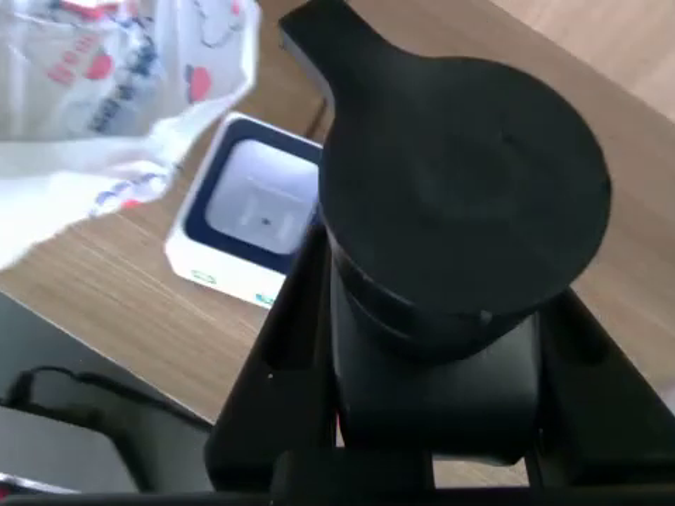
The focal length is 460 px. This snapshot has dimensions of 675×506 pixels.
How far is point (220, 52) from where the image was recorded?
0.37 m

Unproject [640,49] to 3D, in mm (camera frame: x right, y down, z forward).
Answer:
(292, -196, 416)

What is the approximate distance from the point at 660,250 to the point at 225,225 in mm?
404

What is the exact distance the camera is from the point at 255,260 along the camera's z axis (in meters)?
0.29

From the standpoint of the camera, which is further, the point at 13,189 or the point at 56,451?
the point at 56,451

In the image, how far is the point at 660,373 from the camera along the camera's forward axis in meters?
0.38

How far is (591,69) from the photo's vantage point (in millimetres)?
463

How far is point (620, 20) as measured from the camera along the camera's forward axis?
40.5cm

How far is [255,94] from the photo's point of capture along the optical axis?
395 millimetres

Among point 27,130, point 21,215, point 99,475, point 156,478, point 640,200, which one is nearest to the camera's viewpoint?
point 21,215

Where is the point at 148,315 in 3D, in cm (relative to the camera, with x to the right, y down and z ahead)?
(-13.4, 4.5, 33.7)

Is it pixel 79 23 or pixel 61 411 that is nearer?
pixel 79 23

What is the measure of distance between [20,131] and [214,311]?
0.20 m

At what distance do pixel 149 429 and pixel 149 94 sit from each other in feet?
2.54

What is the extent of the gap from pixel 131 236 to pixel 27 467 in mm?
587

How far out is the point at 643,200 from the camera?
0.43 m

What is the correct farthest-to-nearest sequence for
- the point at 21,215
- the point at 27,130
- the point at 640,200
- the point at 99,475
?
the point at 99,475, the point at 640,200, the point at 27,130, the point at 21,215

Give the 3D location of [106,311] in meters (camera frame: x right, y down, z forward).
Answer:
(-0.162, 0.041, 0.334)

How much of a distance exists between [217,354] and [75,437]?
0.57 m

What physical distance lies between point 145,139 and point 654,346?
45.3cm

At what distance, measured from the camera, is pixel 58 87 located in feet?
1.25

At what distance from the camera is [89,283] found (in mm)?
338

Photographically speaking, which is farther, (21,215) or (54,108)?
(54,108)
